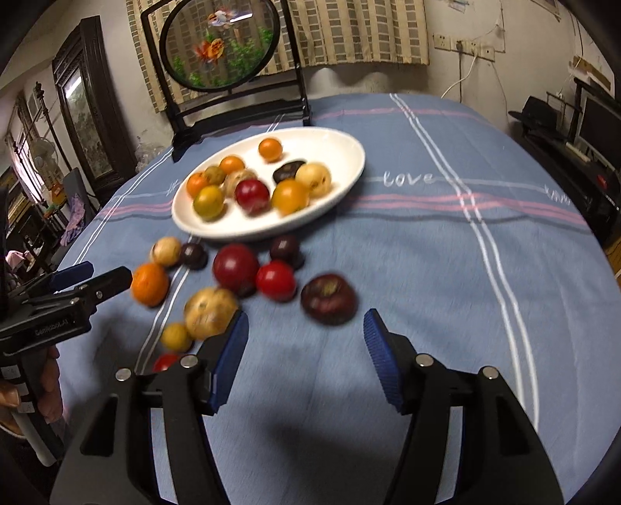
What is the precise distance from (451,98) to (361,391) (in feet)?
4.073

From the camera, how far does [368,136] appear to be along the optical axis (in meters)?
0.359

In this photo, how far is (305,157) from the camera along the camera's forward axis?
33.3 cm

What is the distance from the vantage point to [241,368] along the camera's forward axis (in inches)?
6.03

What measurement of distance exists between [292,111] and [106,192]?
1.735 meters

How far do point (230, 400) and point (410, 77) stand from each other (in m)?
1.254

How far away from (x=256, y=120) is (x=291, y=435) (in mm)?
655

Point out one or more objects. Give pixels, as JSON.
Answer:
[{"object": "round screen", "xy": [219, 43]}]

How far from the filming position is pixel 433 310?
155mm

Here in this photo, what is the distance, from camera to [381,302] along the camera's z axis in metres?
0.169

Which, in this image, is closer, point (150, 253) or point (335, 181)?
point (150, 253)

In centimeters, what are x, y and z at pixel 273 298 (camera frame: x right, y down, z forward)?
(-2.6, 3.4, 17.9)

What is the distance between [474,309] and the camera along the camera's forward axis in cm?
14.6

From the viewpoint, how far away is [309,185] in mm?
241

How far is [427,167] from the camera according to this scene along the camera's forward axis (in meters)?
0.269

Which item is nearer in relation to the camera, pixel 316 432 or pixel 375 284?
pixel 316 432

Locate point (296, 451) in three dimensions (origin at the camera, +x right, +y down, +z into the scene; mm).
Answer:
(-7, 119, 108)

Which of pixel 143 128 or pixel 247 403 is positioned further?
pixel 143 128
